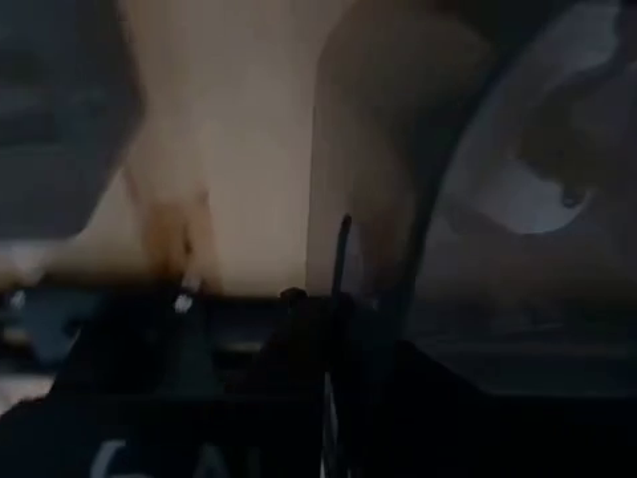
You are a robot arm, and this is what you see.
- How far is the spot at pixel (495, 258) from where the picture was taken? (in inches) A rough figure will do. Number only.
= 9
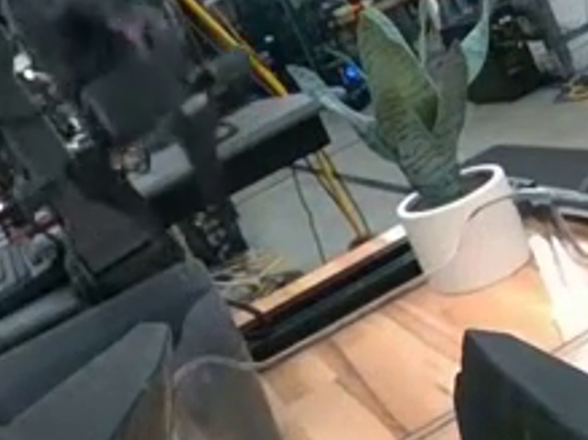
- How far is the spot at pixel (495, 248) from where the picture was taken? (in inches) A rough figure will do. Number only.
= 28
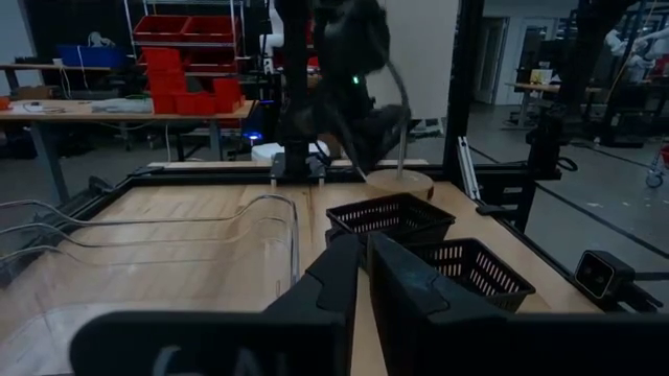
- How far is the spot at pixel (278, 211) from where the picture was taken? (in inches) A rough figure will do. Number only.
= 25
